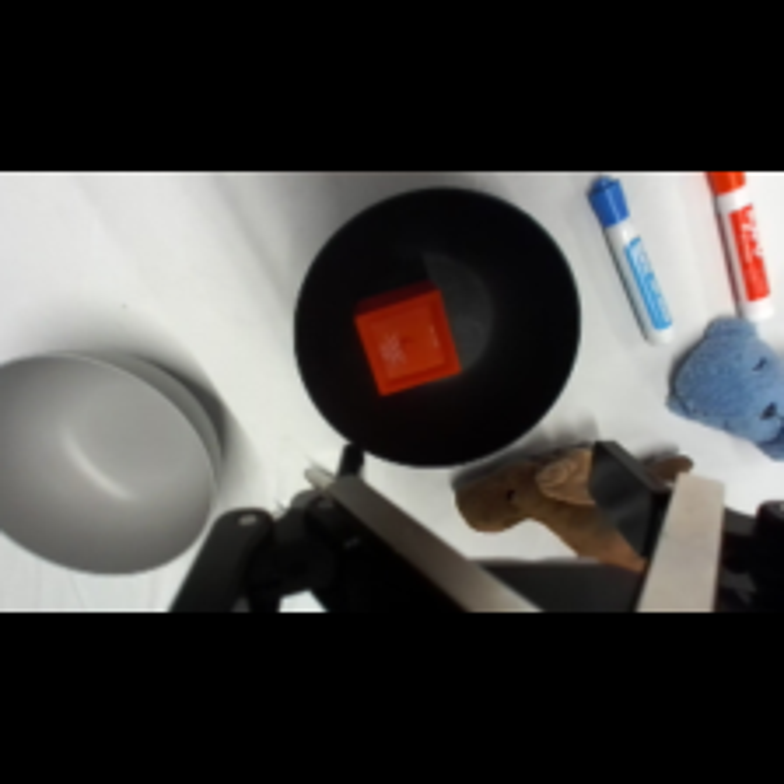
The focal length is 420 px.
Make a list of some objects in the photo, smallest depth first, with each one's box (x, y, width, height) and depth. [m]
- blue marker: [588, 178, 88, 168], 0.271 m
- red marker: [707, 172, 67, 150], 0.287 m
- blue stuffed toy: [668, 318, 116, 144], 0.291 m
- black bowl: [294, 189, 287, 280], 0.293 m
- brown stuffed animal: [458, 448, 235, 126], 0.309 m
- gray bowl: [0, 354, 220, 220], 0.355 m

